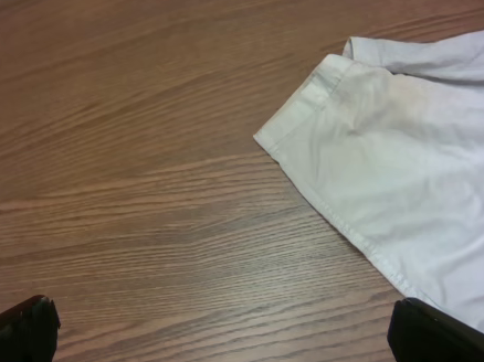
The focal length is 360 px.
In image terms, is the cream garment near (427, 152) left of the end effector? no
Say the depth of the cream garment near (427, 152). 340 millimeters
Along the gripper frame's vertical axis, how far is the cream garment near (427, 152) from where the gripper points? down: 42 millimeters
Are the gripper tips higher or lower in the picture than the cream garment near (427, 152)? lower
